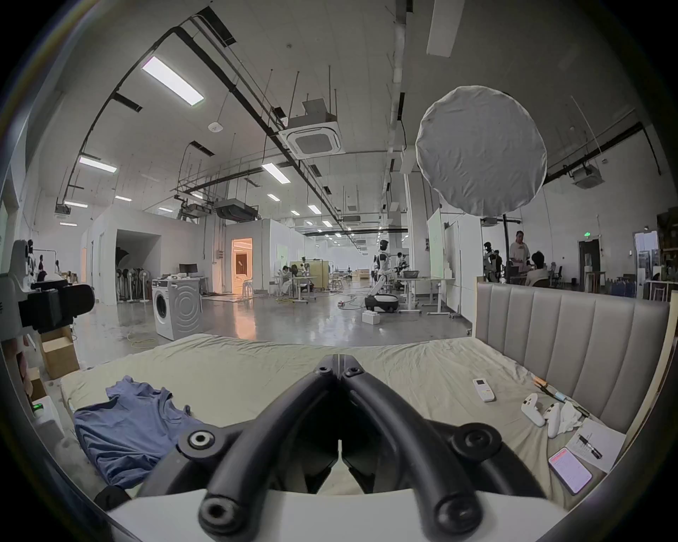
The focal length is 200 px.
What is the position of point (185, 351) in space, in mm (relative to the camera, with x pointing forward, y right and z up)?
(880, -890, -466)

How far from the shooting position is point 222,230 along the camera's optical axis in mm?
7295

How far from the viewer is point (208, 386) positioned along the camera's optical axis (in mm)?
592

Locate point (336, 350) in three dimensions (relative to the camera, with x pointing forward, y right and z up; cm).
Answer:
(106.1, -1.6, -44.5)

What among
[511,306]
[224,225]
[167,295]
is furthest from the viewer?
[224,225]

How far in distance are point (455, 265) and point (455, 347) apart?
3.064m

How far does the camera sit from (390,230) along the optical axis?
738.4 cm

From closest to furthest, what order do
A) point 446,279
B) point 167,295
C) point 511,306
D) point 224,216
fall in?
point 511,306, point 167,295, point 446,279, point 224,216

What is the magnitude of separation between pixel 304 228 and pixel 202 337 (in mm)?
7313

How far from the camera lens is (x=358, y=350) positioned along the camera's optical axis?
1049 millimetres

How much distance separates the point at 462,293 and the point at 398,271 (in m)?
1.452

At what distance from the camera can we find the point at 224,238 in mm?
7400

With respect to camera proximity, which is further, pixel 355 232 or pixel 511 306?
pixel 355 232

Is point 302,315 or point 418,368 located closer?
point 418,368

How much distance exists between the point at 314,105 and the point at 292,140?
7.006 feet

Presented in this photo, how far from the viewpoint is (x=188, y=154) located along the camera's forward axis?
4918 mm

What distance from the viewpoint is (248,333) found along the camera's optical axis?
2807mm

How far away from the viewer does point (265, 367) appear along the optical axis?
2.729ft

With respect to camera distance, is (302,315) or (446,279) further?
(302,315)

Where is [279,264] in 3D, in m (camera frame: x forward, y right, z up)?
(7.623, -2.339, 0.275)

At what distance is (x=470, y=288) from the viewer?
8.885 feet

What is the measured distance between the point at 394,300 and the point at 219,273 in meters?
6.646

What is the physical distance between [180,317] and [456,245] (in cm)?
467.4
